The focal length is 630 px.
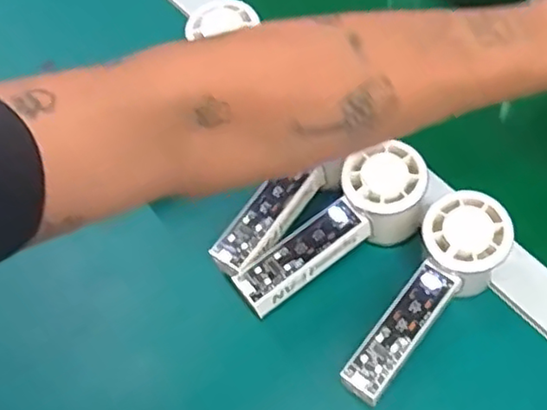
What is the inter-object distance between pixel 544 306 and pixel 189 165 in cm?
27.2

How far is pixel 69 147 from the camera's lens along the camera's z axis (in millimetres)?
256

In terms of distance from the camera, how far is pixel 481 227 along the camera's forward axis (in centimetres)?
39.2

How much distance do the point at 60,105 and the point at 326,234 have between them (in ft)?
0.69

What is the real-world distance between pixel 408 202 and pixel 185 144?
17.0cm

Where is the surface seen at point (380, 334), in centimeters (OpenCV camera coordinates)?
(6.7, 8.0, 37.9)

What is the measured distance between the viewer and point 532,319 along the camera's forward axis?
41.4 centimetres

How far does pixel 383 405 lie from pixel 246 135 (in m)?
0.26

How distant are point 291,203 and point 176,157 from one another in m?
0.16

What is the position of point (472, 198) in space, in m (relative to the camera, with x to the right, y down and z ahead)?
(0.131, -0.005, 0.400)

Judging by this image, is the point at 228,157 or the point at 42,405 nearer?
the point at 228,157

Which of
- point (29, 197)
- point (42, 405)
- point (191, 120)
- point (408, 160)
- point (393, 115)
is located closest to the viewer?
point (29, 197)

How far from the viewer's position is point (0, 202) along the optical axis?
0.24 meters

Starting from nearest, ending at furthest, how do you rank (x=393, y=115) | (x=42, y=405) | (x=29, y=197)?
(x=29, y=197) → (x=393, y=115) → (x=42, y=405)

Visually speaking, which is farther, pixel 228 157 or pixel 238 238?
pixel 238 238

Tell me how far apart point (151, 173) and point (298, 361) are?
245 millimetres

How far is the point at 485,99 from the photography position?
0.34 m

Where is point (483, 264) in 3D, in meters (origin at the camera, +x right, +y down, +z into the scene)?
(0.133, 0.037, 0.381)

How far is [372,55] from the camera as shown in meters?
0.31

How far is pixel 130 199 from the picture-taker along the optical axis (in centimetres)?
29.1

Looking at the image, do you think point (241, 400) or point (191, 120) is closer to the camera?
point (191, 120)

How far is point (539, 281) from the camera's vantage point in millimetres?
425

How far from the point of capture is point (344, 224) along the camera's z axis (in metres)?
0.42
